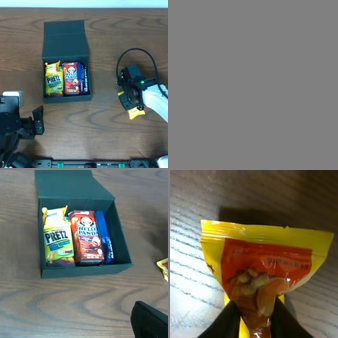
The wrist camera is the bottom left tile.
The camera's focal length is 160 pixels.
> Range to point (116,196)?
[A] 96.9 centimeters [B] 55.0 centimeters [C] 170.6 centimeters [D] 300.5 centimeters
[B] 55.0 centimeters
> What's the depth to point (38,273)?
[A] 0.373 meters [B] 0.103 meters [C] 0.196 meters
[A] 0.373 meters
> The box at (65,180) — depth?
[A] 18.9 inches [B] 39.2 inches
[A] 18.9 inches
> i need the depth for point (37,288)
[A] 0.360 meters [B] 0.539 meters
[A] 0.360 meters
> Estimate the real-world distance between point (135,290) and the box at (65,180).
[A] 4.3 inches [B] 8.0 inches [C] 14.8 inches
[C] 14.8 inches
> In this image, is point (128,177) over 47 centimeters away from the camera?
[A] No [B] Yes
[B] Yes
